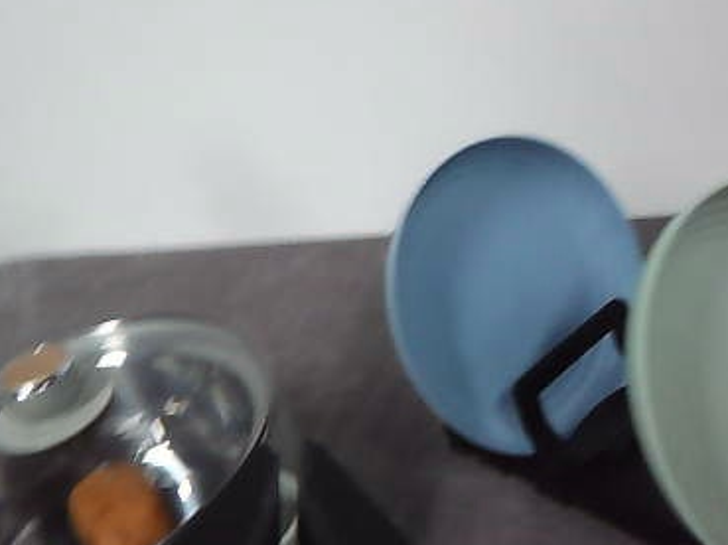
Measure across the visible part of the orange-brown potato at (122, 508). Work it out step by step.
Actual size ≈ 5.2 cm
Edge pixels: (76, 537), (155, 488)
Apparent size = sqrt((155 - 76)^2 + (537 - 488)^2) = 93 px
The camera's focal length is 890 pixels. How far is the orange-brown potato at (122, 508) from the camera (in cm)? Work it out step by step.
Depth = focal length * actual size / apparent size = 890 * 5.2 / 93 = 49.8 cm
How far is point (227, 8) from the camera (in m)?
0.842
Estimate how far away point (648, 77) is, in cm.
72.0
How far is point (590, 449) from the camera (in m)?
0.543
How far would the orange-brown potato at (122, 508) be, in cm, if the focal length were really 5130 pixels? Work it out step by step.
Depth = focal length * actual size / apparent size = 5130 * 5.2 / 93 = 286.8 cm
